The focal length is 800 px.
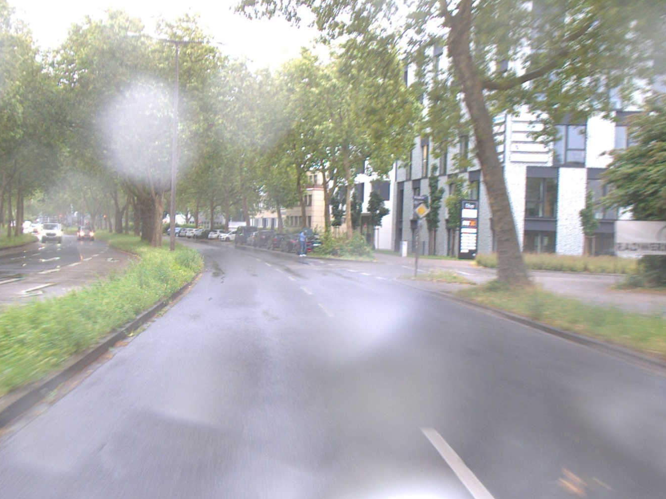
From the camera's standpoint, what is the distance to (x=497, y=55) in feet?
77.2

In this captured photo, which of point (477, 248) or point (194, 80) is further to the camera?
point (194, 80)

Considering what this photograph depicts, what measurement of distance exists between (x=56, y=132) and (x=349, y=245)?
1951 centimetres

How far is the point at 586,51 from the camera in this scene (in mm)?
21512

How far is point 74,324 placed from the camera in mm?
9808

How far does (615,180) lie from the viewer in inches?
1344

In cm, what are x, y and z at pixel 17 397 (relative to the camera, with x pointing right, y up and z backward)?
(-272, -122, -684)

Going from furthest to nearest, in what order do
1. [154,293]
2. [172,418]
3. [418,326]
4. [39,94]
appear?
[39,94], [154,293], [418,326], [172,418]

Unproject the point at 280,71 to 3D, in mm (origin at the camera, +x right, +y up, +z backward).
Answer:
(-4056, 13102, -61703)

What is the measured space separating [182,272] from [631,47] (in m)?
14.0

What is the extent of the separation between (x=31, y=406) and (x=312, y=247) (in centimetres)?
4879

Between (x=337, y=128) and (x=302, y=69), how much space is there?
6.60 m

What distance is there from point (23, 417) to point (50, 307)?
4.81 metres

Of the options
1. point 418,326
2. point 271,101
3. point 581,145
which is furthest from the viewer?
point 581,145

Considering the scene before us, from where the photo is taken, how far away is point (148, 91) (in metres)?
50.0

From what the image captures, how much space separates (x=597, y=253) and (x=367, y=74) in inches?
1011

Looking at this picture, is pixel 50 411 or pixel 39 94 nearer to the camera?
pixel 50 411

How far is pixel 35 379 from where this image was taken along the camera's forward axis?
7409 mm

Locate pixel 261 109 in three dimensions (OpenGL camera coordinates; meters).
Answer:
(-4.62, 8.59, -51.52)

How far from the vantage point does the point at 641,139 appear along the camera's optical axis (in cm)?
3326

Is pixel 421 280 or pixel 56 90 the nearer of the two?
pixel 421 280

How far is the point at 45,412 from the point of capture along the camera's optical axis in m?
6.92

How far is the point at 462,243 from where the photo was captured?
53.4 metres
